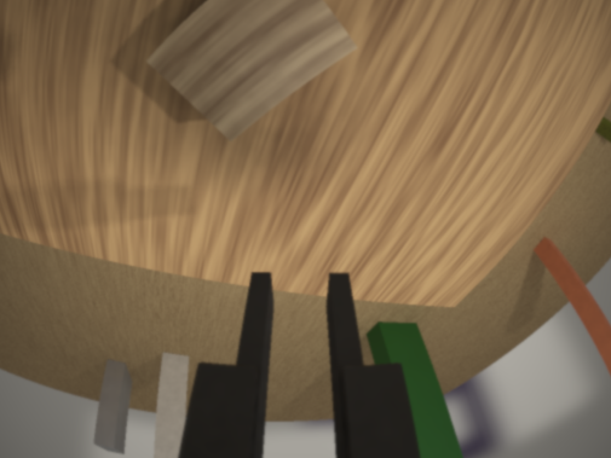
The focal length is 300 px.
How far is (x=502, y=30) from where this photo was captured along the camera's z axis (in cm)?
13.0

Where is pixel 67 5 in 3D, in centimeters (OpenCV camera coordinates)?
(-12.8, -12.3, 8.9)

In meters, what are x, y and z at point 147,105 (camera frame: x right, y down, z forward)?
(-0.090, -0.071, 0.141)

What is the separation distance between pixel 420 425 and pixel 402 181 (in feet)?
6.04

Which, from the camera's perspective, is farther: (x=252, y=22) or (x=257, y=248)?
(x=257, y=248)

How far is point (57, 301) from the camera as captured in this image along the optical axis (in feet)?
4.72

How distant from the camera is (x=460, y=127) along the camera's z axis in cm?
17.7

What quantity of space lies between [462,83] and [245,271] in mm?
217

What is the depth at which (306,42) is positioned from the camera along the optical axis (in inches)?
4.12

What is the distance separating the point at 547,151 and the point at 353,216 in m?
0.19

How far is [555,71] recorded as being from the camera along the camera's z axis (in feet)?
0.48

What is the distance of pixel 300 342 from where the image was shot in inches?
80.16

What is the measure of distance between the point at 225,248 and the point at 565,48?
0.32 metres

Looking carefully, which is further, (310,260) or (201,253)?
(310,260)

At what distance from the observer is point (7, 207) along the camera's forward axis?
15.7 centimetres

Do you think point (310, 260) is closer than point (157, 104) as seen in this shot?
No

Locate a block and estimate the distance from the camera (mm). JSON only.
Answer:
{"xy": [252, 45], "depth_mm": 102}

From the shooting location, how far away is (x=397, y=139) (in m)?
0.18
